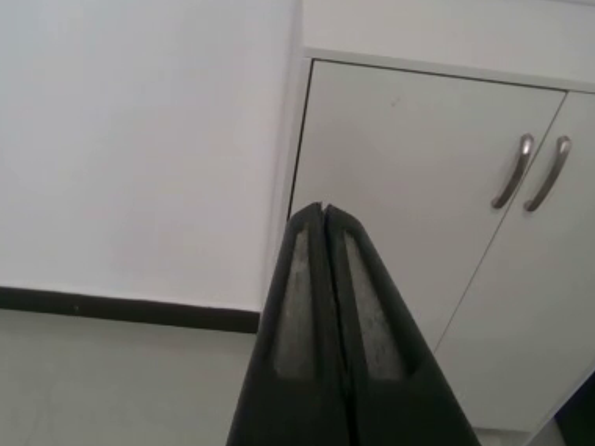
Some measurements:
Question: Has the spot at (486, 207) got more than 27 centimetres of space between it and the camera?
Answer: Yep.

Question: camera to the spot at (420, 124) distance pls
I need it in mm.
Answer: 504 millimetres.

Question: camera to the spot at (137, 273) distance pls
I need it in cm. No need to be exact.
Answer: 103 centimetres.

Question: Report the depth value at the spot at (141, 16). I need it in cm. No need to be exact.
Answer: 71 centimetres.

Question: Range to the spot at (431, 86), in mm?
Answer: 479 millimetres.

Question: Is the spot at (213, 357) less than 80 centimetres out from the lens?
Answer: Nope.

